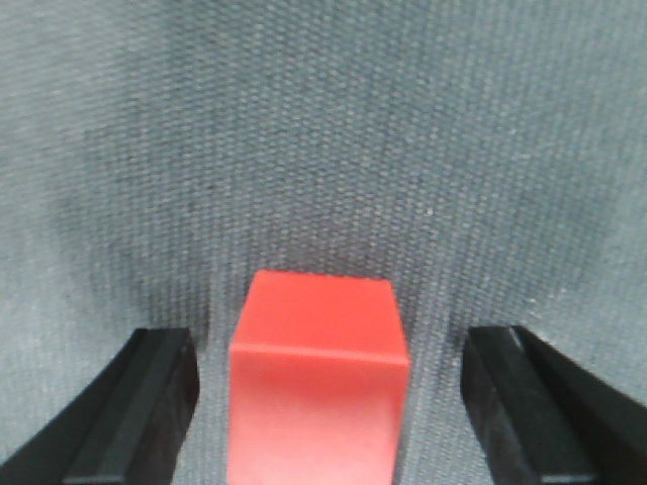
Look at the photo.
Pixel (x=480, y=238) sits 11.9 cm from the camera.
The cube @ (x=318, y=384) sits 9.7 cm from the camera.
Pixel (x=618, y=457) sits 7.2 cm from the camera.
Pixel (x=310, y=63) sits 10.8 cm from the camera.
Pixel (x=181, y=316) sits 12.7 cm from the camera.
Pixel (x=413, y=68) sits 10.7 cm from the camera.
